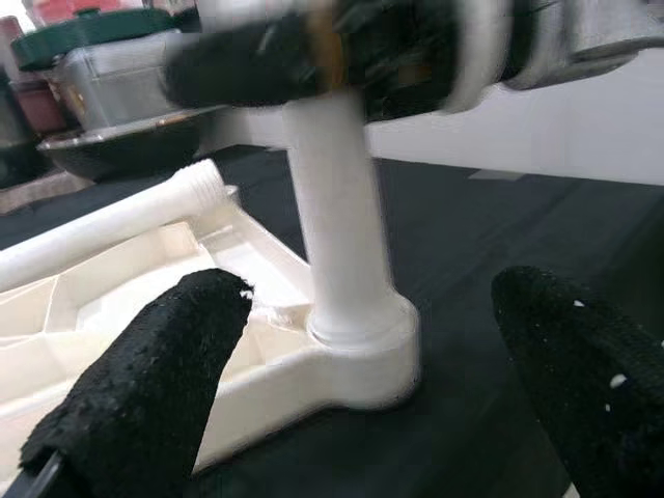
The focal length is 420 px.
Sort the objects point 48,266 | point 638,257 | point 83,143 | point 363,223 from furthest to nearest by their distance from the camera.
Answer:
point 83,143, point 48,266, point 638,257, point 363,223

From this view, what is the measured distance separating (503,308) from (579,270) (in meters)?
0.226

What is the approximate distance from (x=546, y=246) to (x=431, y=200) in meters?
0.134

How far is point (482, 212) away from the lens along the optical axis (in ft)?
1.266

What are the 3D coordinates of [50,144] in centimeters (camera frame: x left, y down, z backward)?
(53.1, -20.1, -80.1)

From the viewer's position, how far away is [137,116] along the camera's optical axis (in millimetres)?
788

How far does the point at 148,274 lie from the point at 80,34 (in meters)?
0.617

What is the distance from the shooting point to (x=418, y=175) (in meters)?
0.500

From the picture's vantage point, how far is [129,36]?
776mm

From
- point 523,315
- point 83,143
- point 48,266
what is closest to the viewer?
point 523,315

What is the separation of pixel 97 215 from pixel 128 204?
3.1 centimetres

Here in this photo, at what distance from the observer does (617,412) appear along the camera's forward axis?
0.200 ft

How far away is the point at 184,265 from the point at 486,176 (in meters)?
0.334

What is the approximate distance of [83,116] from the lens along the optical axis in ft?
2.737

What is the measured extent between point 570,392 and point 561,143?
434 millimetres

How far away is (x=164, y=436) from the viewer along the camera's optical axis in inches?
2.56

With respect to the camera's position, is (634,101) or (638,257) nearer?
(638,257)

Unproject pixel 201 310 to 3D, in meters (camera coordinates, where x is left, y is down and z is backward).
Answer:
(0.024, 0.011, -0.079)

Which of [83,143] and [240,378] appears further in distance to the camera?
[83,143]

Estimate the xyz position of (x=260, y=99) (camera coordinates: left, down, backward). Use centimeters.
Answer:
(2.2, -4.7, -13.2)

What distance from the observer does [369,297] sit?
181 millimetres

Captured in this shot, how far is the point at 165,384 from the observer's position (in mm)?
64
